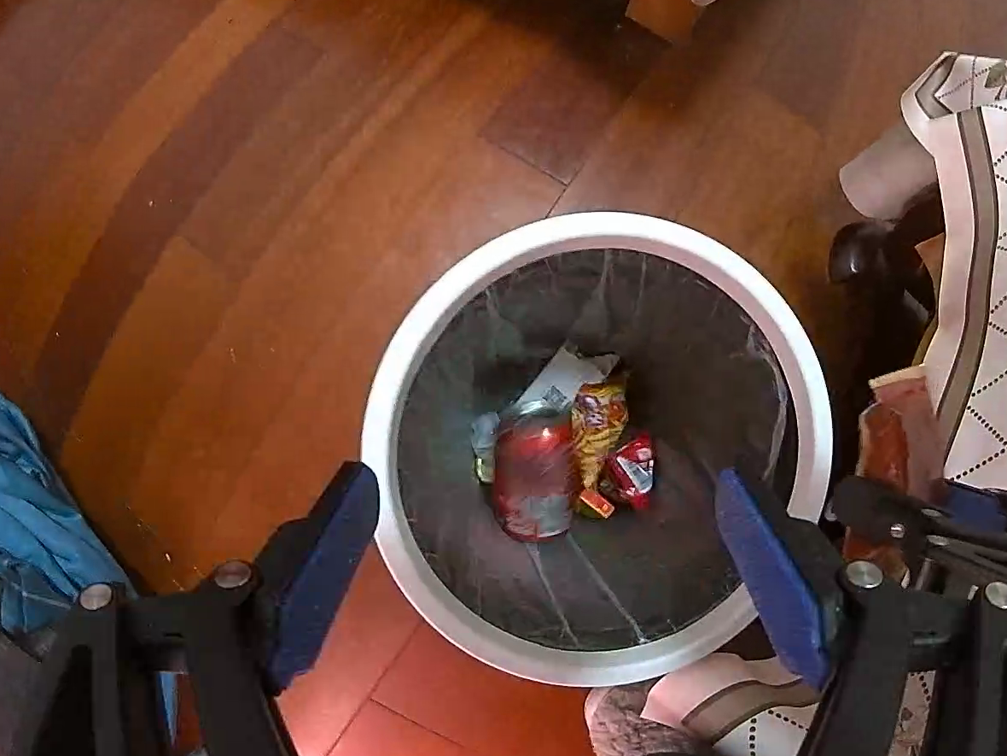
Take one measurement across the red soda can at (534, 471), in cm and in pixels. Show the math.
Actual span: about 6.3 cm
Endpoints: (494, 471), (575, 471)
Span in pixels = 575 - 494 = 81 px
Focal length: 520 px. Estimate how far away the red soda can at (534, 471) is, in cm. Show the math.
Distance = focal length * actual span / span in pixels = 520 * 6.3 / 81 = 40.4 cm
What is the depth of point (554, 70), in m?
0.585
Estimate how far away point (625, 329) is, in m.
0.384
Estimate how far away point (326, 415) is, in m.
0.488
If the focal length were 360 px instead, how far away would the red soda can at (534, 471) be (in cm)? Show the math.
Distance = focal length * actual span / span in pixels = 360 * 6.3 / 81 = 28.0 cm
